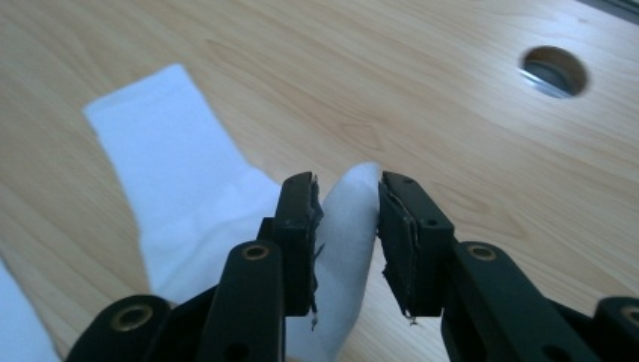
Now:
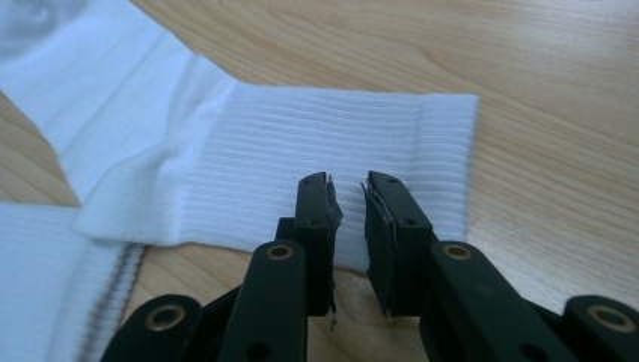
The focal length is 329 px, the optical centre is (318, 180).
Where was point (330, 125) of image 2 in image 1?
out of view
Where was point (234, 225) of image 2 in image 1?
out of view
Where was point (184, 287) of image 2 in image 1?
out of view
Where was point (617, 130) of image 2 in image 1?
out of view
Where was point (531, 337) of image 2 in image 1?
on the gripper
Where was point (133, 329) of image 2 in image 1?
on the gripper
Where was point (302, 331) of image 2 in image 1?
on the gripper
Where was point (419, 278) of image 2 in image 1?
on the gripper
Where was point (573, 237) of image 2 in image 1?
out of view
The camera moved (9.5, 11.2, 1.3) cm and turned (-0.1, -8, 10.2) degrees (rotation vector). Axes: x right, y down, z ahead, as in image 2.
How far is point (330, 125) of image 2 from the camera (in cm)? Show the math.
Match in image 1: out of view, so can't triangulate
Depth by eye: about 13.7 cm
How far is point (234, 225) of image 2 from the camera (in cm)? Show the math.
Match in image 1: out of view, so can't triangulate
Depth by eye: about 12.8 cm
